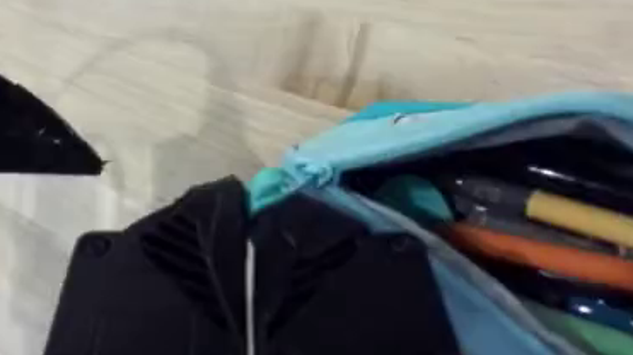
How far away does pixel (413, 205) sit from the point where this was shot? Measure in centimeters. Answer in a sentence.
Measured from the camera, pixel (413, 205) is 25.1 cm away.

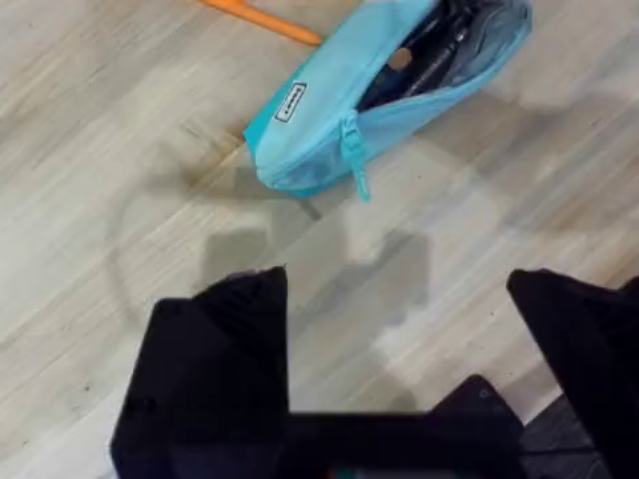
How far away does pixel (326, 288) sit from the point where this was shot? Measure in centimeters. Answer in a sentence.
Measured from the camera, pixel (326, 288) is 42.3 cm away.

